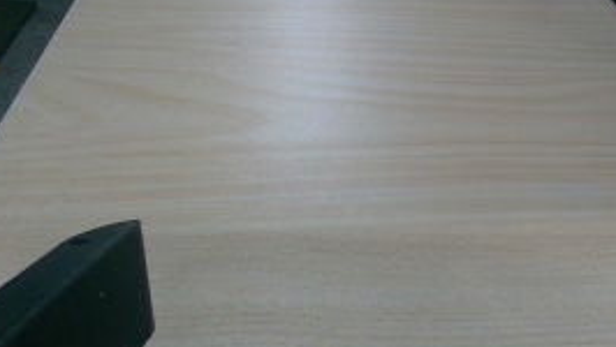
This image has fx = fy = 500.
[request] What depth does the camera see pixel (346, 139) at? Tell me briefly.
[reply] Pixel (346, 139) lies at roughly 18.8 cm from the camera.
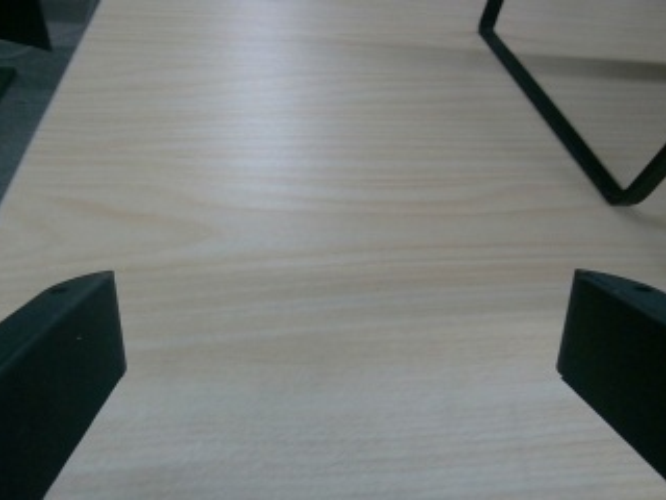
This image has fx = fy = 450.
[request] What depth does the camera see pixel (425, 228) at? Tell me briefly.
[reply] Pixel (425, 228) lies at roughly 21.4 cm from the camera.
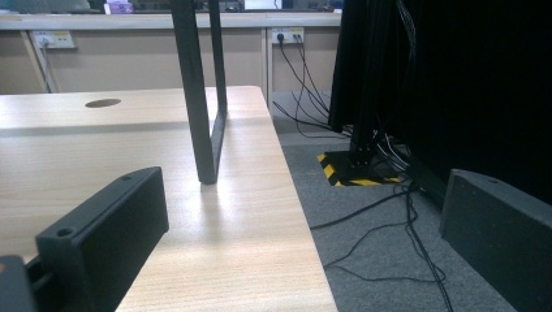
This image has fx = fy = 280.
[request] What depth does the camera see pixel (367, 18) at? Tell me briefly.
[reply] Pixel (367, 18) lies at roughly 118.1 cm from the camera.
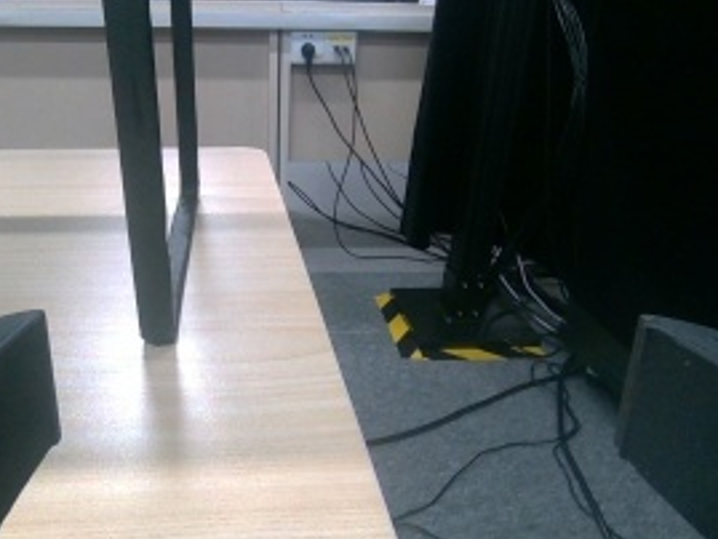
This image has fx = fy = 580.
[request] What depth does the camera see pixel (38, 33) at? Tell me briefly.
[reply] Pixel (38, 33) lies at roughly 138.9 cm from the camera.
